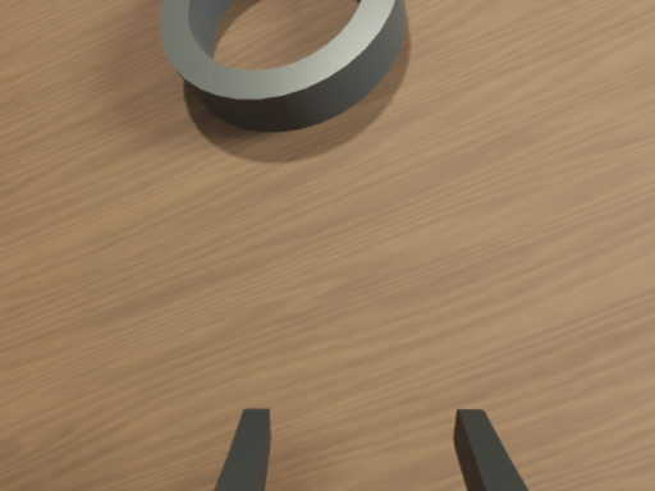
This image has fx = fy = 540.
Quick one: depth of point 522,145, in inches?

around 8 inches

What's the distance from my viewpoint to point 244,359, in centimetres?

around 20 centimetres

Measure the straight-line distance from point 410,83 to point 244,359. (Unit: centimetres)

around 13 centimetres

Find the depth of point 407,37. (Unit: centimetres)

around 23 centimetres

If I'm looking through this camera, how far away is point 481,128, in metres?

around 0.20 metres

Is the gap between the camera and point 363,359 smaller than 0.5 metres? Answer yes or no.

yes

